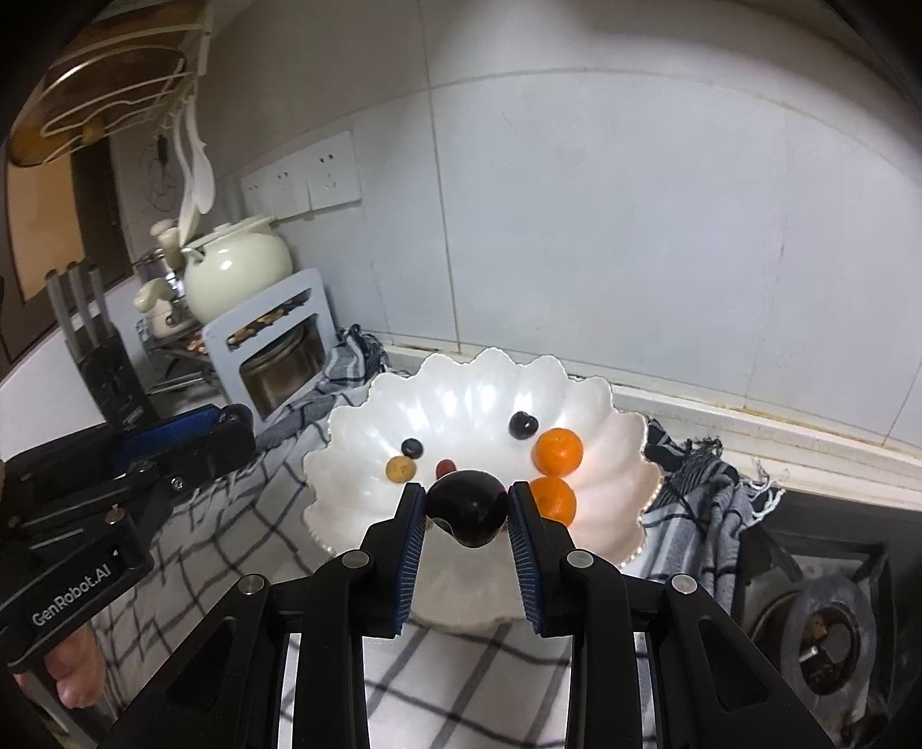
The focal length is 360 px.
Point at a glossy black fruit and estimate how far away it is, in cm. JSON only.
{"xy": [468, 503], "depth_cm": 11.3}
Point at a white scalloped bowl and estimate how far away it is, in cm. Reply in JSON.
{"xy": [456, 407], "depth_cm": 37.0}
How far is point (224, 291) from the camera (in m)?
0.337
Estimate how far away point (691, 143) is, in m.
0.188
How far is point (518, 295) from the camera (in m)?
0.353
